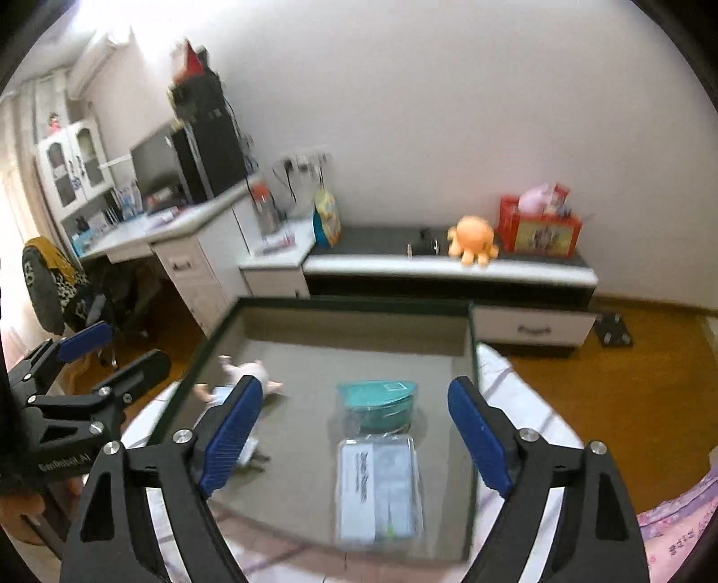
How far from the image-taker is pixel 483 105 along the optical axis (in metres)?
0.77

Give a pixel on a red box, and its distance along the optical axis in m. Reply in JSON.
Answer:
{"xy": [541, 226], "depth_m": 0.836}

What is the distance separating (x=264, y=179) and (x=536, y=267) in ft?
4.16

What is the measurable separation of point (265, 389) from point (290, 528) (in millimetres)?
139

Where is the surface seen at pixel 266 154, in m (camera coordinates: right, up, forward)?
(-0.410, 0.728, 1.124)

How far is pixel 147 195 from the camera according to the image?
1.22 meters

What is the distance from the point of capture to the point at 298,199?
1244 mm

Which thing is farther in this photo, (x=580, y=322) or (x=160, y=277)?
(x=160, y=277)

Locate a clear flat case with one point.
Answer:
(379, 486)

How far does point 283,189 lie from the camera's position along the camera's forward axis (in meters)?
1.22

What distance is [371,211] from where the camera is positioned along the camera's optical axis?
48.05 inches

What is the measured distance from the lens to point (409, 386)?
231 millimetres

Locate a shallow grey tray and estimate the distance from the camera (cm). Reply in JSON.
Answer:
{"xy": [313, 354], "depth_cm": 31.4}

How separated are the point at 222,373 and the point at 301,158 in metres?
1.10

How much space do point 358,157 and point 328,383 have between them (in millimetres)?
1061

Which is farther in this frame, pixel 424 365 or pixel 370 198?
pixel 370 198

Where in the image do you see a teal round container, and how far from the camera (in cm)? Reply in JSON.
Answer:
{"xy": [377, 401], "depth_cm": 21.9}

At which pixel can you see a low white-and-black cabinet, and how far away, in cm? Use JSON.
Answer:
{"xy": [448, 268], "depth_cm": 90.8}

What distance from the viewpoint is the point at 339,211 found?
4.131 ft

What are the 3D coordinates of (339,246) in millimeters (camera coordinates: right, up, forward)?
(-60, 257, 1147)

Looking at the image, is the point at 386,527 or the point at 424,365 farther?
the point at 424,365

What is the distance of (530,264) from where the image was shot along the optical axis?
864mm
